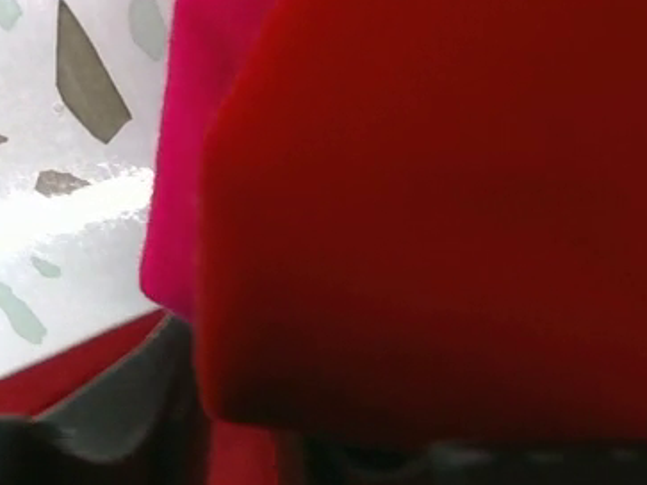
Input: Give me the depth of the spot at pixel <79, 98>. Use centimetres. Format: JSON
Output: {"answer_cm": 12.7}
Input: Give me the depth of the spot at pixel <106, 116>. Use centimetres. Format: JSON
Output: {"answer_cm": 12.9}
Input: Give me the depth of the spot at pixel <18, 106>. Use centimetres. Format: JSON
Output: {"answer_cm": 12.7}
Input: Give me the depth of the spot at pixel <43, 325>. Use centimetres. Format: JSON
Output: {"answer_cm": 15.4}
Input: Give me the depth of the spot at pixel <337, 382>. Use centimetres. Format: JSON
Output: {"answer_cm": 8.3}
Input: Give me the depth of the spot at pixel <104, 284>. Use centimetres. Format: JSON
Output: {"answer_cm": 14.8}
